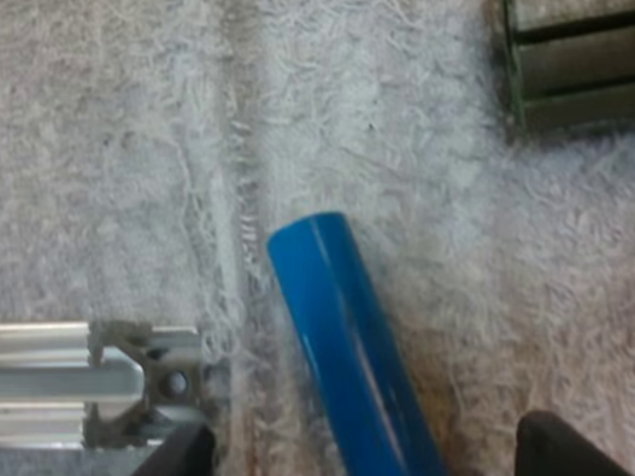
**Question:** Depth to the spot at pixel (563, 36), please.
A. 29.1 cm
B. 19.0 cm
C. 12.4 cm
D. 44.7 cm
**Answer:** C. 12.4 cm

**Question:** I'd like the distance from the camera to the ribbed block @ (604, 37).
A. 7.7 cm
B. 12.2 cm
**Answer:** B. 12.2 cm

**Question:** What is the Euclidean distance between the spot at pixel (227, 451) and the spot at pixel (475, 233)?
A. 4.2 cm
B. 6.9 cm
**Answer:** B. 6.9 cm

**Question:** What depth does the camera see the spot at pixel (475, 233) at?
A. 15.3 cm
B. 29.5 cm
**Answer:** A. 15.3 cm

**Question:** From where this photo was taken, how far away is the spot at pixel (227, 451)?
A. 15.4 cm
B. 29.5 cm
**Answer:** A. 15.4 cm

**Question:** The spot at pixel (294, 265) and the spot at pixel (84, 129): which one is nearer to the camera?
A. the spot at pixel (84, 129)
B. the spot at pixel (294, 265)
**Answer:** B. the spot at pixel (294, 265)

